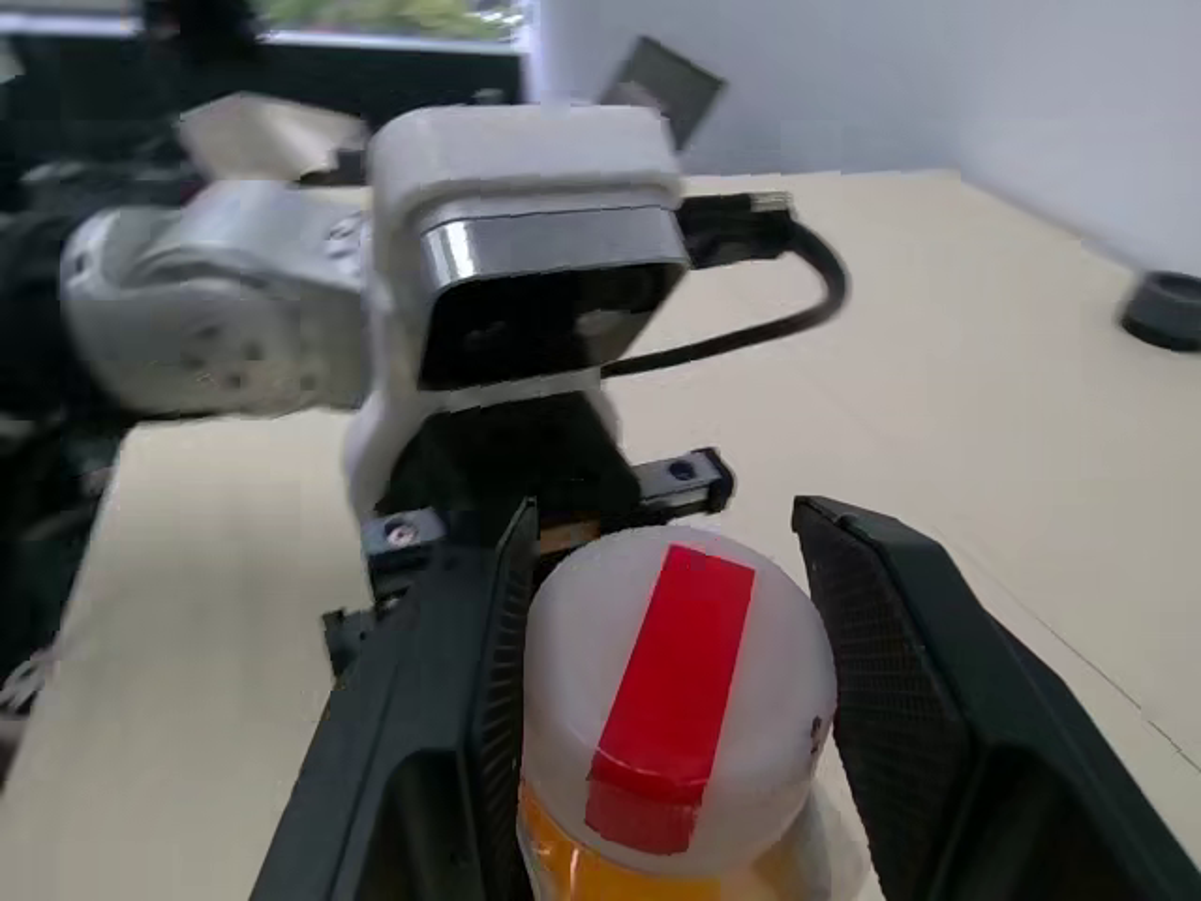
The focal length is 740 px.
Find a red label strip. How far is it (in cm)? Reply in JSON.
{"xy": [652, 761], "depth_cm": 7.5}
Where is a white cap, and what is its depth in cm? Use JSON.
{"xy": [682, 661], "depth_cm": 8.3}
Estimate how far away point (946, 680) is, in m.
0.063
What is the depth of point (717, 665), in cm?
8.2
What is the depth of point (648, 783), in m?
0.074
